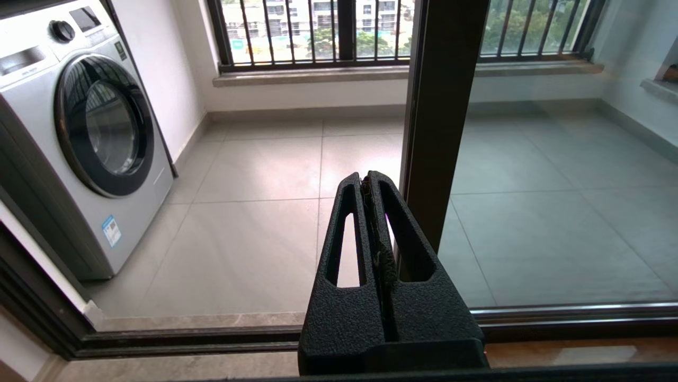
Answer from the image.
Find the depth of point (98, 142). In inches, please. Around 42.2 in.
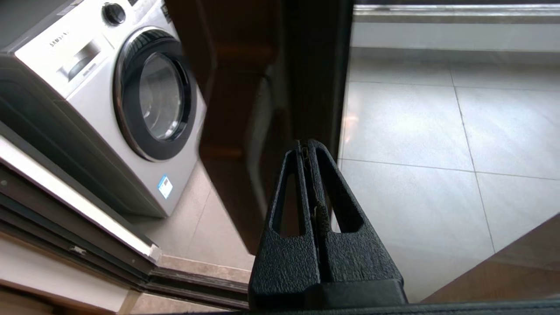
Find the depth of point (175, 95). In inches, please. Around 45.1 in.
